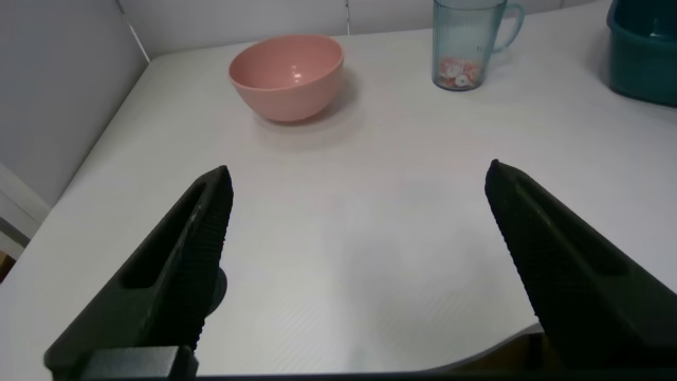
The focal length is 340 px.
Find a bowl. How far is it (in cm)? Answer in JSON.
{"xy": [288, 76], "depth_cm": 50.1}
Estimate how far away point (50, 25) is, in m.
0.437
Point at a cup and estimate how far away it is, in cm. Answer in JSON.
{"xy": [465, 42], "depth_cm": 41.1}
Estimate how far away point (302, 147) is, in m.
0.421
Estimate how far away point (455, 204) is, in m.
0.331
